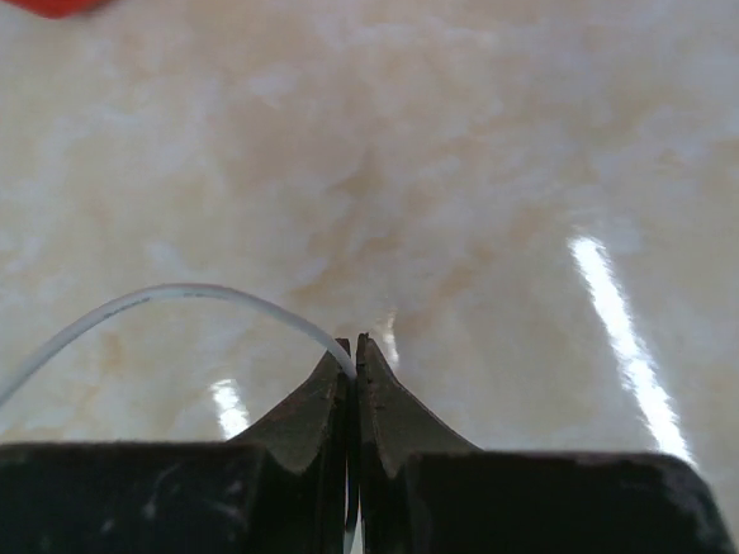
The nearer to the camera, of the spot at pixel 25,235 and the table @ 469,164, is the table @ 469,164.
Measured from the camera, the spot at pixel 688,174 is 175 millimetres away.
The distance from the camera to the spot at pixel 674,167 is 176 millimetres.
Measured from the camera, the spot at pixel 572,274 is 183 millimetres away.
The Euclidean distance from the spot at pixel 25,235 to the table @ 469,164 measures 211 millimetres.
From the viewpoint of this photo, the spot at pixel 512,6 is 187 millimetres away.
The segment joining the spot at pixel 688,174 and the spot at pixel 577,536 has a length of 184 millimetres.
The distance between the lens and the spot at pixel 552,313 is 185 millimetres.
